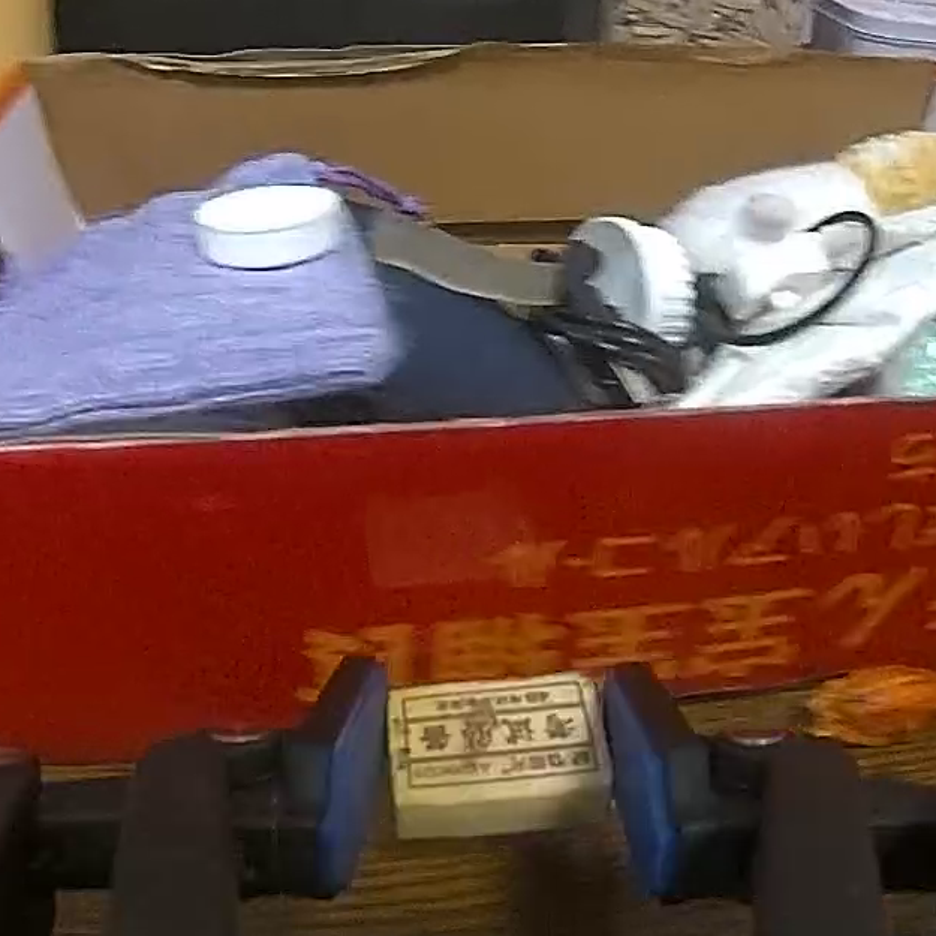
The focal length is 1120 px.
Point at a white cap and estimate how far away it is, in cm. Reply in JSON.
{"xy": [268, 226], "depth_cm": 22.0}
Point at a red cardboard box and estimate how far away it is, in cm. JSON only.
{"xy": [59, 548], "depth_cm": 15.1}
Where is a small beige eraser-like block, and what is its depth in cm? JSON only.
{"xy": [491, 754], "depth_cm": 13.9}
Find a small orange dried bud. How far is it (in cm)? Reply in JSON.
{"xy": [884, 697], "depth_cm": 19.3}
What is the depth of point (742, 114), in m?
0.378
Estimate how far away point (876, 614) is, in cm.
19.2
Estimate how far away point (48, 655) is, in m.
0.163
